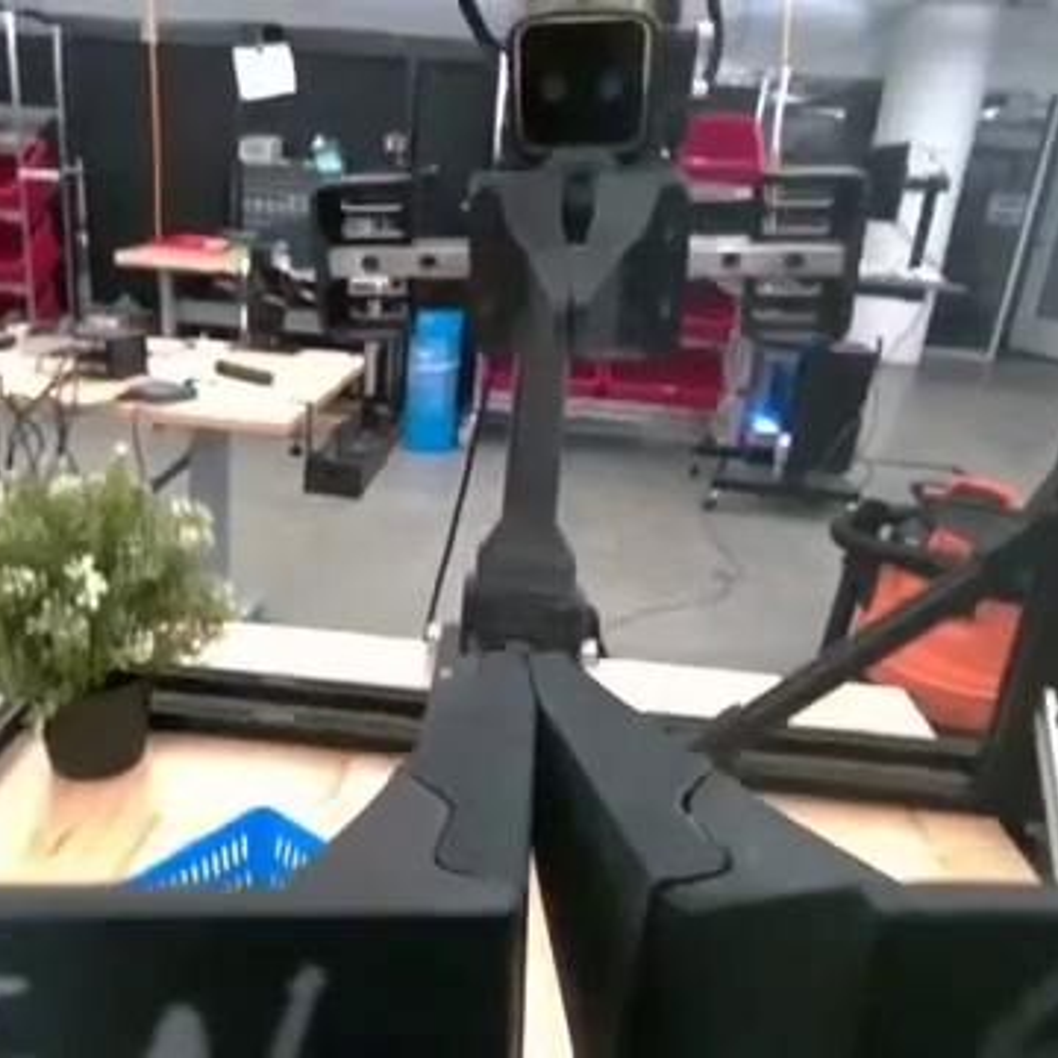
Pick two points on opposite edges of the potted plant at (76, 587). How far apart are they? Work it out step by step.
Actual span ≈ 16.0 cm
Edges: (6, 697), (143, 485)
Apparent span = √((143 - 6)² + (697 - 485)²) = 252 px
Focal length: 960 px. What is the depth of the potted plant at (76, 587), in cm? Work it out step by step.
Distance from the camera = focal length · actual span / apparent span = 960 · 16.0 / 252 = 61.0 cm
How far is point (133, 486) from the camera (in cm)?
64.2
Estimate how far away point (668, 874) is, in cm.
6.0
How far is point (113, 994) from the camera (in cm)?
3.5
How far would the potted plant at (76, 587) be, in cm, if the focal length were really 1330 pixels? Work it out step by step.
Distance from the camera = focal length · actual span / apparent span = 1330 · 16.0 / 252 = 84.4 cm
